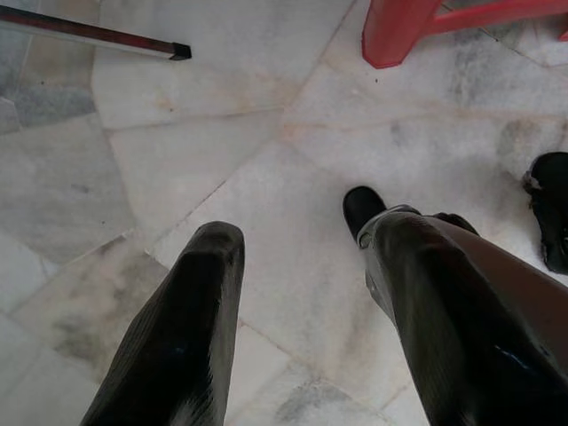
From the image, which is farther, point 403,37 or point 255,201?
point 255,201

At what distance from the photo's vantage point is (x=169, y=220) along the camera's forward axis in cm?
68.3

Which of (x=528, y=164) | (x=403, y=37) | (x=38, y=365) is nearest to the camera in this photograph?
(x=403, y=37)

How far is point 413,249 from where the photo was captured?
3.11 inches

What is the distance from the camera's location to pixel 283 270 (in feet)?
2.177

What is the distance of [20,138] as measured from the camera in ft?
2.335

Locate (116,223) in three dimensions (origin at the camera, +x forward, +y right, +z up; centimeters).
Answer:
(69.9, -33.2, -1.9)

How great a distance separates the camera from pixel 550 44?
0.583 meters

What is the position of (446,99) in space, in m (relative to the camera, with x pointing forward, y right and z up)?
(0.609, 0.269, 0.192)

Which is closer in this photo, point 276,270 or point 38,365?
point 276,270

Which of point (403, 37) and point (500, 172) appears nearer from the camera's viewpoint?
point (403, 37)

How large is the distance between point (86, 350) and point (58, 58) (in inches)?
22.98

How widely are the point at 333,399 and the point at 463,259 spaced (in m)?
0.695

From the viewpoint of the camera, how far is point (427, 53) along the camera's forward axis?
0.603 m

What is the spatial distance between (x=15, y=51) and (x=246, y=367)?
75.4cm

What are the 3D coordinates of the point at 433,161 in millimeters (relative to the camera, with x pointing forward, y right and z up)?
(621, 251, 88)

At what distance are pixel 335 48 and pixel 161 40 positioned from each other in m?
0.312

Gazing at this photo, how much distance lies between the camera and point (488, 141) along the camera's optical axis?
1.999ft

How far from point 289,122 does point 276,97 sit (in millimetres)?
51

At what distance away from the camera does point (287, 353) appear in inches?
26.78

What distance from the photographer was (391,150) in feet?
2.050

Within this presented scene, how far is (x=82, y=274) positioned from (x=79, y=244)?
6.2 centimetres

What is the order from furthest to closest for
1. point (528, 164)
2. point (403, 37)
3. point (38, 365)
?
point (38, 365)
point (528, 164)
point (403, 37)
